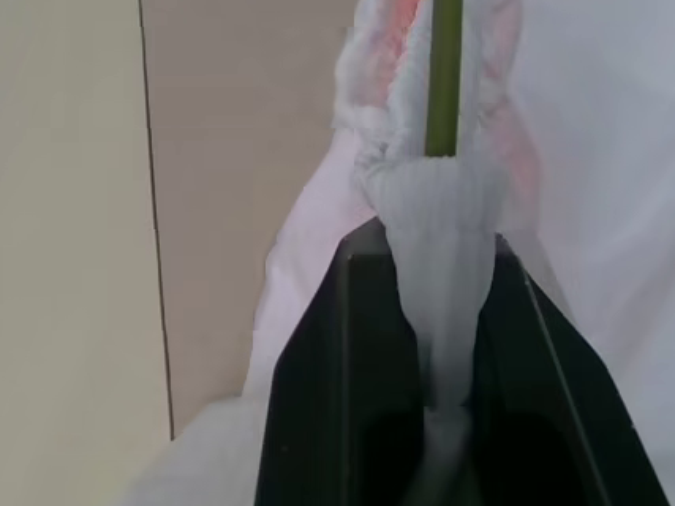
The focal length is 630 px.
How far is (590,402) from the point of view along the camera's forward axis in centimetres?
6.2

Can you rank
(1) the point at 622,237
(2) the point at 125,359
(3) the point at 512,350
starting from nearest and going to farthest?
(3) the point at 512,350 < (1) the point at 622,237 < (2) the point at 125,359

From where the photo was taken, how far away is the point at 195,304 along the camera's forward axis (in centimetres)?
24.7

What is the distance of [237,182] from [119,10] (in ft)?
0.440

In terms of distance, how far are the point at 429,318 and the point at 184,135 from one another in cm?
22.6

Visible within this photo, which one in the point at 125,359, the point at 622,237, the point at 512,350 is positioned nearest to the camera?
the point at 512,350

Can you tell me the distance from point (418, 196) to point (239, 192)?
19.0 centimetres

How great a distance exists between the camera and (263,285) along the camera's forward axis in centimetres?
23.5

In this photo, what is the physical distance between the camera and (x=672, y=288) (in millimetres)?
180

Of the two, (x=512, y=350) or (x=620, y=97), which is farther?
(x=620, y=97)

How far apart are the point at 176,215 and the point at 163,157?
0.030 meters

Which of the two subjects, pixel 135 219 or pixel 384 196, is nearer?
pixel 384 196

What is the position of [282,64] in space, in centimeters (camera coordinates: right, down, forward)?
(-2.3, -8.1, 25.9)

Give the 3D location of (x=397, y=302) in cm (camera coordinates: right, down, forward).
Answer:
(0.6, 0.5, 6.6)

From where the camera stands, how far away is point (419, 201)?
2.60 inches

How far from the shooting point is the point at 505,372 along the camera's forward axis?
0.061 metres

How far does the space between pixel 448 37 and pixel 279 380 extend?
0.141 ft

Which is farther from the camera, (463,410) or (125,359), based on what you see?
(125,359)

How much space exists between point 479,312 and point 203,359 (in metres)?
0.188

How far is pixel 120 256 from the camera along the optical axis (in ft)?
0.884

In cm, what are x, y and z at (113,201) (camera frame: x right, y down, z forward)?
(-10.0, -2.3, 27.9)

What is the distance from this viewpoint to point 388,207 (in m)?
0.068

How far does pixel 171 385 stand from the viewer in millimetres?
243
